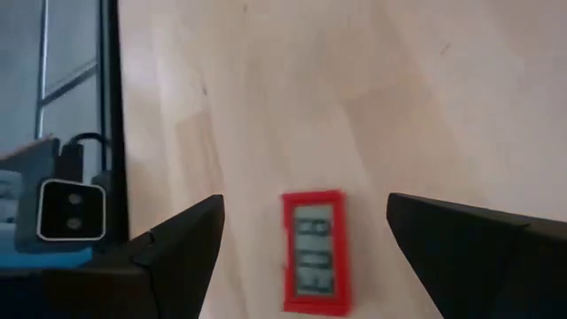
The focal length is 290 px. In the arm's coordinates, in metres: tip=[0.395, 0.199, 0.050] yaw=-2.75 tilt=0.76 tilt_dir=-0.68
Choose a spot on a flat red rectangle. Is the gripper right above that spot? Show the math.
Flat red rectangle: pixel (314, 252)
Where the gripper would land: (340, 217)
Offset right in the image ≈ -0.015 m
Offset up in the image ≈ -0.019 m
Image right, in the arm's axes = (cos(yaw), sin(yaw)) = (cos(-2.75), sin(-2.75)) = (-0.924, -0.382)
Image up, in the arm's axes = (-sin(yaw), cos(yaw)) = (0.382, -0.924)
Move = offset right · image right + offset up · image up = -0.015 · (-0.924, -0.382) + (-0.019) · (0.382, -0.924) = (0.007, 0.023) m
Target = tip + move = (0.395, 0.199) + (0.007, 0.023) = (0.402, 0.222) m
Distance to move = √(0.007² + 0.023²) = 0.024 m
Lined up (within 0.02 m)? 0.024 ≥ 0.02, so no
